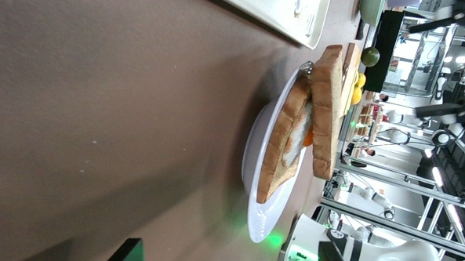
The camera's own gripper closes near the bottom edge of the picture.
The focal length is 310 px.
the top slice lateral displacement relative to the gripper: right by 3.4 inches
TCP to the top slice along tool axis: 5.6 inches
